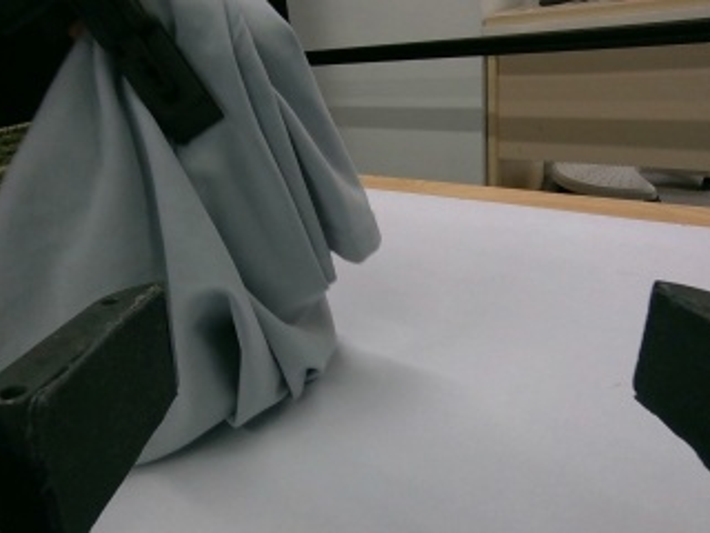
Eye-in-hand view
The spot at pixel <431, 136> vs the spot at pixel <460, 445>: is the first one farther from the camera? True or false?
true
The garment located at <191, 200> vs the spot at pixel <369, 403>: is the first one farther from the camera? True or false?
false
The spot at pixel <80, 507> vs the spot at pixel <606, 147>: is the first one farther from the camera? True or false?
false
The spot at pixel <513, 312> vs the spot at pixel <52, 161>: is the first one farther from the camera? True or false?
true
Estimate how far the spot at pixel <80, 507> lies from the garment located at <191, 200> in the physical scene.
6.3 inches
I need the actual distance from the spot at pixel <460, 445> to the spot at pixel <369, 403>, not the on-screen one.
2.2 inches
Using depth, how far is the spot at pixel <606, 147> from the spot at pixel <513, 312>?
50.0 inches
